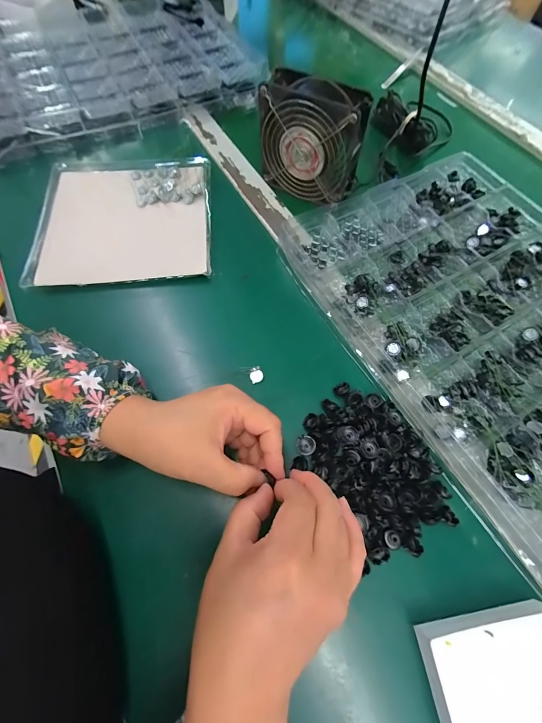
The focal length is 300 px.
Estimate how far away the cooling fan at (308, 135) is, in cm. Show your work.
Edge pixels: (313, 76), (313, 203)
Actual span ≈ 15.3 cm
Apparent span = 203 − 76 = 127 px
Depth = focal length × actual span / apparent span = 300 × 15.3 / 127 = 36.1 cm
